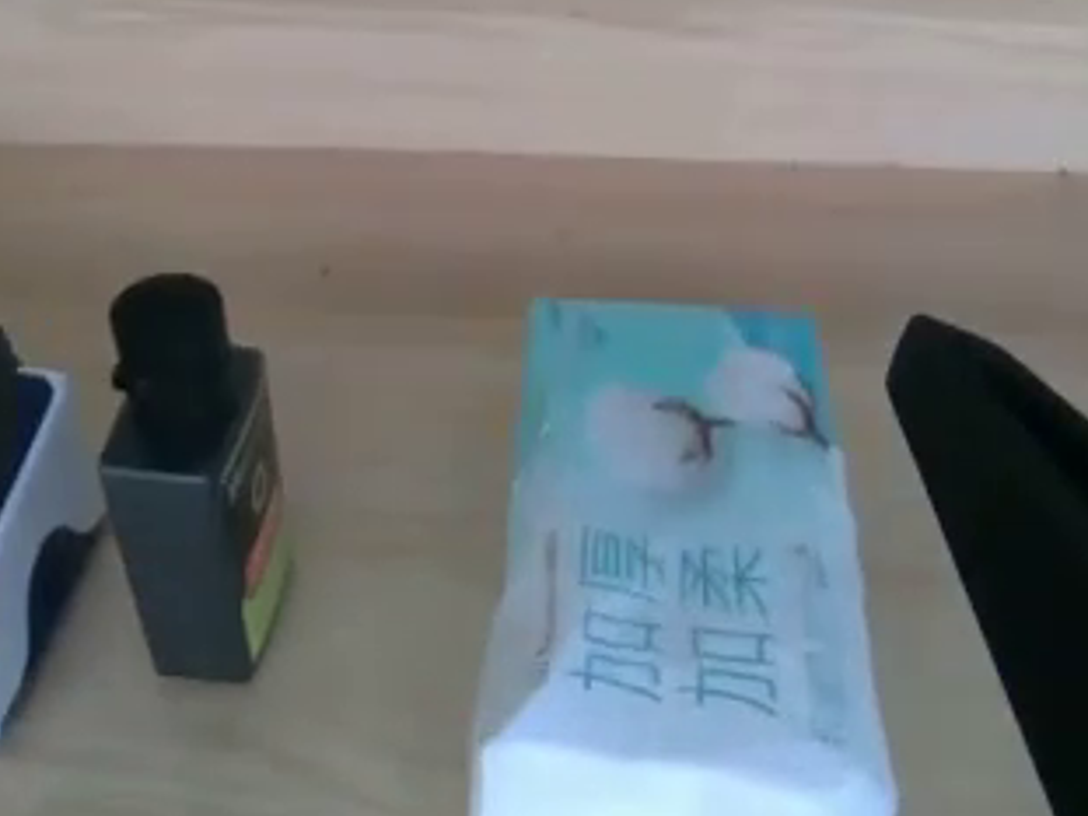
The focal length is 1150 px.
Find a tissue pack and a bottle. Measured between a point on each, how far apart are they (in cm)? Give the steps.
Tissue pack: at (694, 621), depth ≈ 33.2 cm
Bottle: at (194, 537), depth ≈ 33.8 cm
Difference in the image plane ≈ 14.7 cm
Depth difference = 33.8 - 33.2 = 0.6 cm
Total distance = √(difference in the image plane² + depth difference²) = √(14.7² + 0.6²) = 14.7 cm
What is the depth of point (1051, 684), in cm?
9.4
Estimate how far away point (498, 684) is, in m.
0.33
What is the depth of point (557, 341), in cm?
43.8
